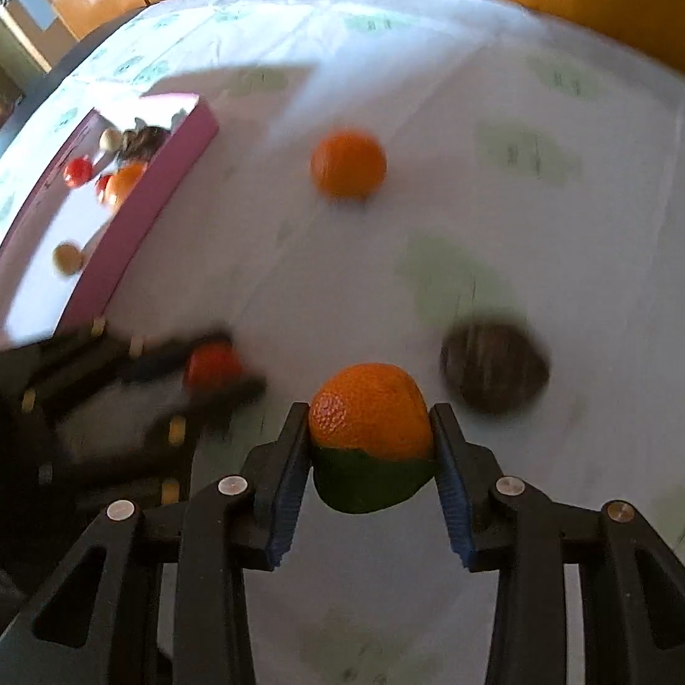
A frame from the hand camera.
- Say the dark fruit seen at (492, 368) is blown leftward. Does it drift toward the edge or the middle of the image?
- The middle.
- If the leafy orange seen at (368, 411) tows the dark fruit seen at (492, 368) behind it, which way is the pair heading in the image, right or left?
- Left.
